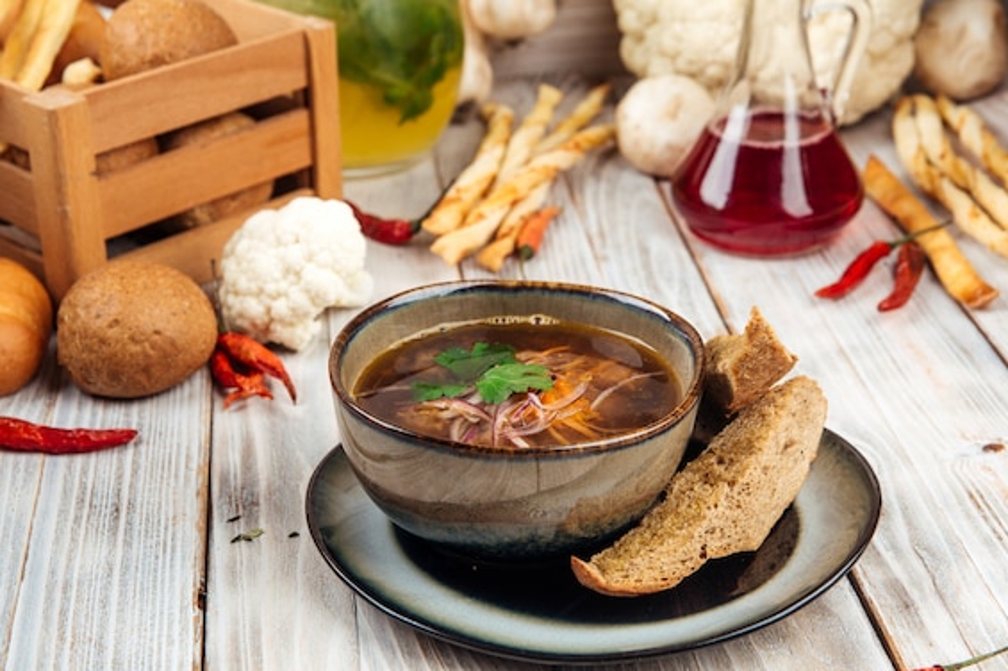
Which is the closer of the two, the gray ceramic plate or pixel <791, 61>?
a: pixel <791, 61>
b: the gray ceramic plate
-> b
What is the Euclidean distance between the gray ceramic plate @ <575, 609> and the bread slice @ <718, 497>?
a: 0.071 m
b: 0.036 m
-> a
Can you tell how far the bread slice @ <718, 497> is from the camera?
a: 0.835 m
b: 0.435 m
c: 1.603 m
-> a
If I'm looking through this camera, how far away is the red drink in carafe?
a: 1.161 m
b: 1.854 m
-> a
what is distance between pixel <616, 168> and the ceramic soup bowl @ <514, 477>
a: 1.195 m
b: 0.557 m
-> b
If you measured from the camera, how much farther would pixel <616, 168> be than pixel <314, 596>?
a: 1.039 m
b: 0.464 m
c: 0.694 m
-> b
